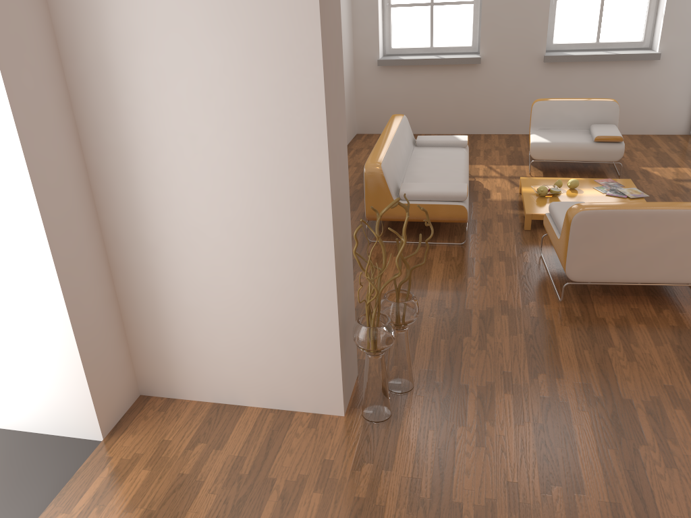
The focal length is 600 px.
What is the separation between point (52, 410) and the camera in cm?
289

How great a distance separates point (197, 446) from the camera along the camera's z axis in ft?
9.27

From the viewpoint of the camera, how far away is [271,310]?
9.17ft

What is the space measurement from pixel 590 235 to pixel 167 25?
8.68 feet

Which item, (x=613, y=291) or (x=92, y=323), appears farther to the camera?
(x=613, y=291)

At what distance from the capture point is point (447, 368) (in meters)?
3.29

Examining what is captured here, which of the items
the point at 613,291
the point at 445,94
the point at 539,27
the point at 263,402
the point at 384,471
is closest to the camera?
the point at 384,471

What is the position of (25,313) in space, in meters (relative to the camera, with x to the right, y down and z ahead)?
(-1.42, 0.24, 2.66)

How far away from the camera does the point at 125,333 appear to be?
305 centimetres

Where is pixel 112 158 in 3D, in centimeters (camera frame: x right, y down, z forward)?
(-103, -44, 263)

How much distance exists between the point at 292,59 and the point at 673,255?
8.75 feet

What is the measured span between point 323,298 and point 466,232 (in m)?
2.33

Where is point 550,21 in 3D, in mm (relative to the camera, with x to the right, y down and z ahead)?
(2622, -3035, 7636)

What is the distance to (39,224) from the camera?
2.43 meters

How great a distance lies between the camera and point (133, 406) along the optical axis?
3.12 meters

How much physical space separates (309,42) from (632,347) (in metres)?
2.48

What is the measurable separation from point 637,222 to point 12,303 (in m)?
3.36

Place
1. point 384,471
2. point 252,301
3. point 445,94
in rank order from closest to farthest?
point 384,471
point 252,301
point 445,94

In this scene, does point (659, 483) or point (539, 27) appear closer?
point (659, 483)

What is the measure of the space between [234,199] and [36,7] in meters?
1.05

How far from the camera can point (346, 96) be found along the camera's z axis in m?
7.71

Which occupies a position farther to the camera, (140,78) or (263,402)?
(263,402)

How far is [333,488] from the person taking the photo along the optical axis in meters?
2.55
